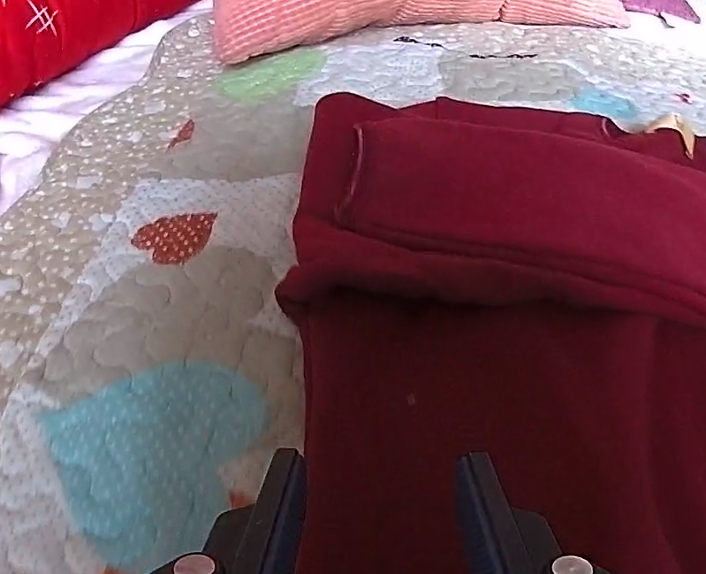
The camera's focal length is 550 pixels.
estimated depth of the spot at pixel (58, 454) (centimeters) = 18.0
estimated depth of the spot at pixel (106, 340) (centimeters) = 22.0
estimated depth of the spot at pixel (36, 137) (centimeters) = 36.6
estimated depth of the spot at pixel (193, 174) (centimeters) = 30.8
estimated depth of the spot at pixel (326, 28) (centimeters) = 41.2
